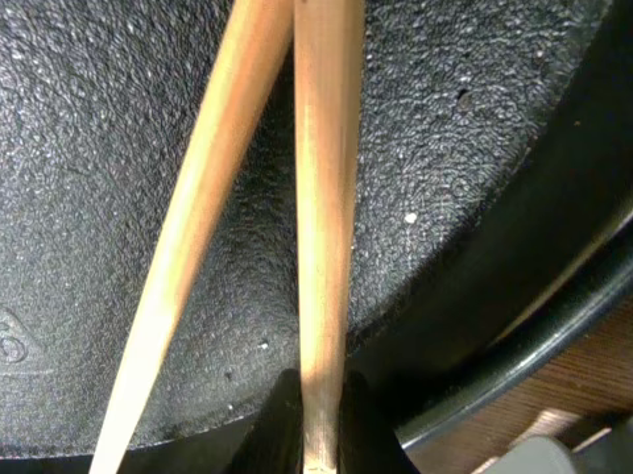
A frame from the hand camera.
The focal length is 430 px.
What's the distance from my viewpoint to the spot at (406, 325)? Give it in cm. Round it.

9

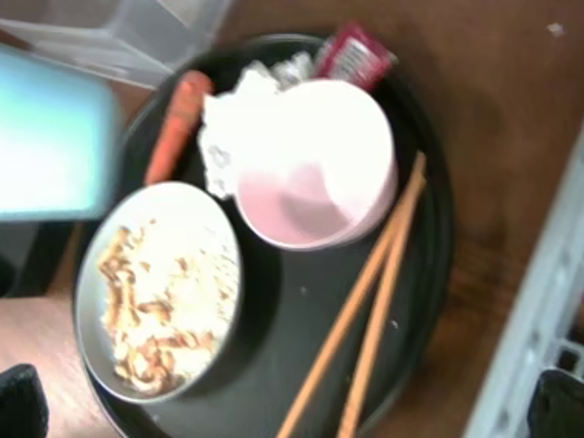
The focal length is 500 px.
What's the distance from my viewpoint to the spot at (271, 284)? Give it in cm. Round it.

39

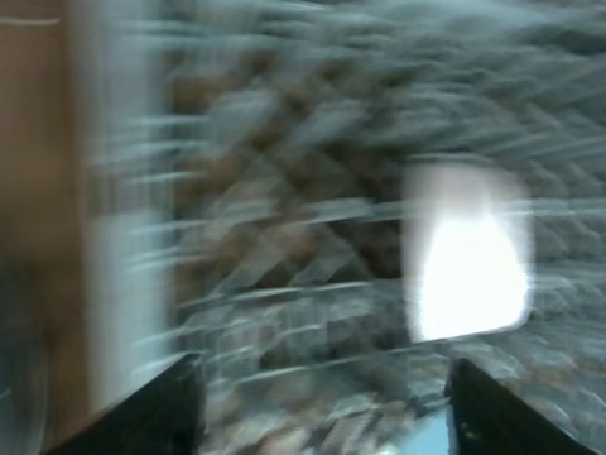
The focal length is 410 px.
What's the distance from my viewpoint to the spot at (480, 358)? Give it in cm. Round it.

32

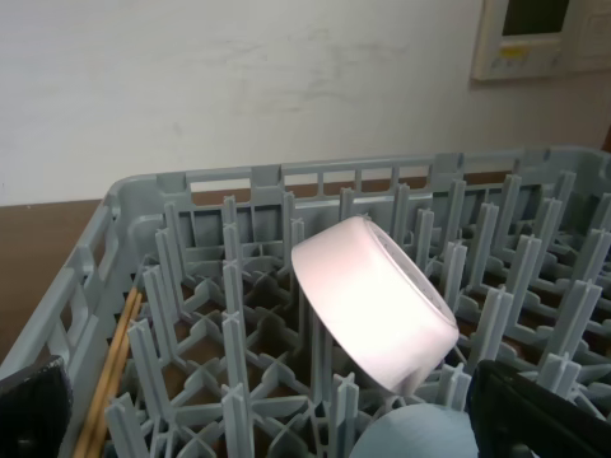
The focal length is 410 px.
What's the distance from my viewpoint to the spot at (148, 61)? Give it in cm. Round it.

52

